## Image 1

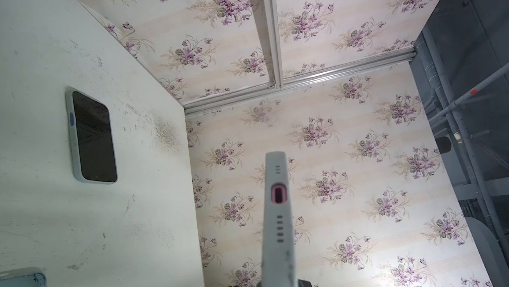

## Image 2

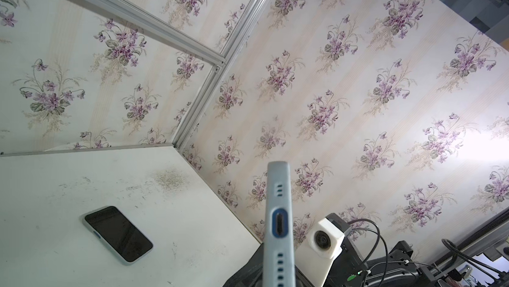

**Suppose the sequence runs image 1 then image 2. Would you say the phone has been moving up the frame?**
No.

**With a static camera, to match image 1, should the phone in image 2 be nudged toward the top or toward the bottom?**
Toward the top.

